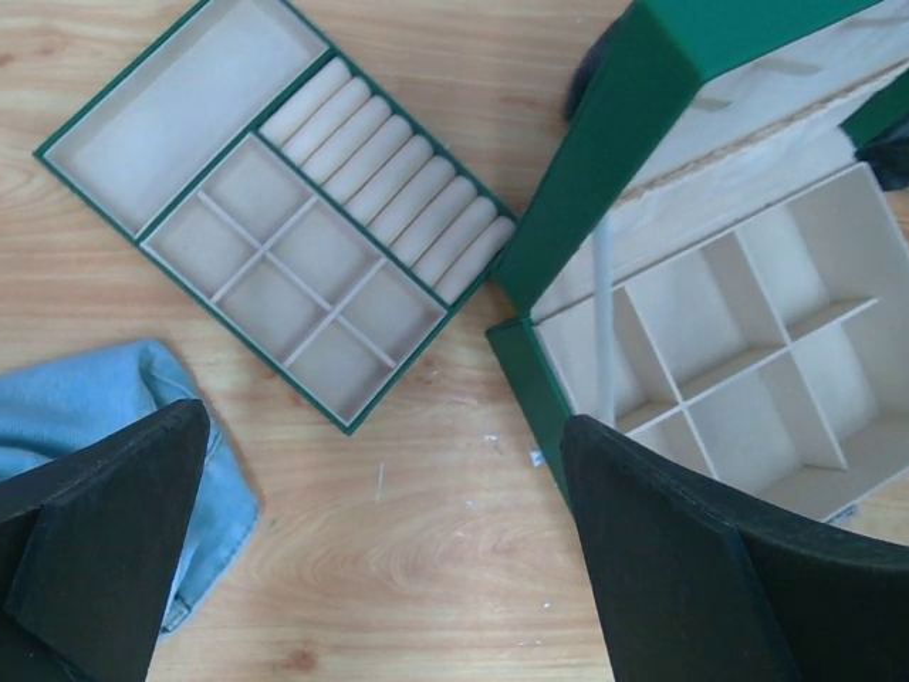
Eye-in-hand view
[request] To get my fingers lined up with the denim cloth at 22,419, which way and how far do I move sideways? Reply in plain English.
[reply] In the left-right direction, the denim cloth at 22,419 is displaced from the claw by 16.8cm left.
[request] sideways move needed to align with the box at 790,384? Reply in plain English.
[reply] Centering the tool tip on the box at 790,384 calls for a sideways translation of 24.2cm right.
